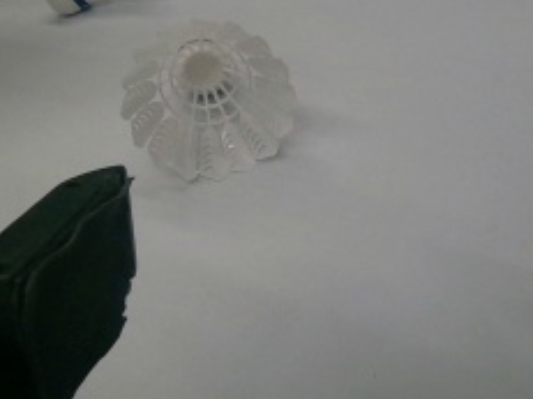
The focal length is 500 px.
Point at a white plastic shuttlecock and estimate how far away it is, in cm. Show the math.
Position in the image: (208, 104)
Edge pixels: (132, 129), (287, 69)
Span in pixels = sqrt((287 - 132)**2 + (129 - 69)**2) = 166 px
Real span ~ 6.3 cm
Depth = focal length * real span / span in pixels = 500 * 6.3 / 166 = 19.0 cm
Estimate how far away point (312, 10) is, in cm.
29.8
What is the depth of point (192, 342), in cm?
15.2
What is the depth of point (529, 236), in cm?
16.1
